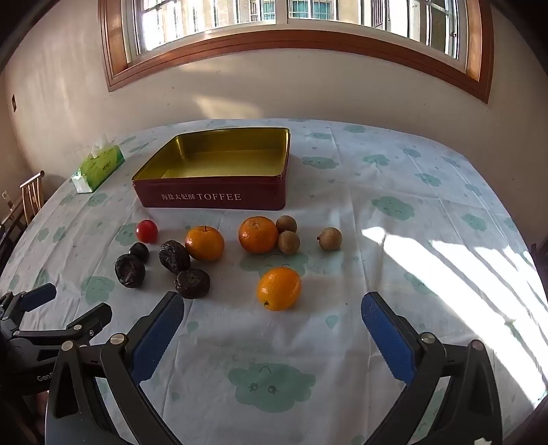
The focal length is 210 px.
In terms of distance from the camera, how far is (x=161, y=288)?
0.199m

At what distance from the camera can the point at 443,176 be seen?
33.9cm

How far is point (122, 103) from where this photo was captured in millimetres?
631

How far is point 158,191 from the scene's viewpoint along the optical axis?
265 millimetres

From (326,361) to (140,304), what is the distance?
0.192 m

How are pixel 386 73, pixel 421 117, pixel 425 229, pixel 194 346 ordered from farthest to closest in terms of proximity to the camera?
1. pixel 421 117
2. pixel 386 73
3. pixel 425 229
4. pixel 194 346

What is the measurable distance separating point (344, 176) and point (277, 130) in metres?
0.147

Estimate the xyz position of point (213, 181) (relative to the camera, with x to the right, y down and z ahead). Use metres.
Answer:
(-0.073, -0.062, 0.247)

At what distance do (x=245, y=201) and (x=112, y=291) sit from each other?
0.207 m

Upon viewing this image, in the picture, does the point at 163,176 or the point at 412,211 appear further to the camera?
the point at 163,176

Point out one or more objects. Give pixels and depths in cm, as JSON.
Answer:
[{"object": "empty red toffee tin", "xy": [212, 196], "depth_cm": 26.4}, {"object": "green tissue box", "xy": [98, 167], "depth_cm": 35.2}, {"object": "red tomato", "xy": [147, 231], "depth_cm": 23.1}, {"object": "oval orange fruit", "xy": [279, 288], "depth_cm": 16.7}]

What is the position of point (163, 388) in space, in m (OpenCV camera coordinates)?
(-0.095, 0.137, 0.129)

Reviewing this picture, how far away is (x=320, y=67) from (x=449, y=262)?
2.019ft

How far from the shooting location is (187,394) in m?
0.128

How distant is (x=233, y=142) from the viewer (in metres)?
0.383

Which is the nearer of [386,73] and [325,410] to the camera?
[325,410]

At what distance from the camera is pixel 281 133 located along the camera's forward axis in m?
0.357

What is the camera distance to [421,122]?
513 millimetres
